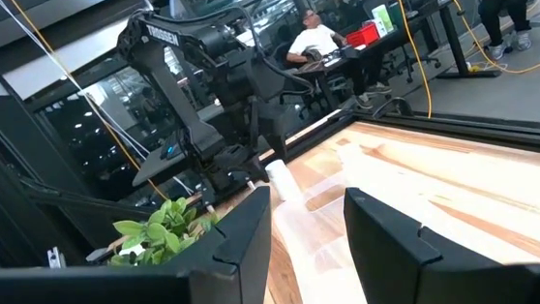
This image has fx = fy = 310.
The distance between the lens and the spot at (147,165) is 1.40 meters.
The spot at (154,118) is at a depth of 3.63 meters.
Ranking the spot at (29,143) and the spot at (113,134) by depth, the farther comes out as the spot at (113,134).
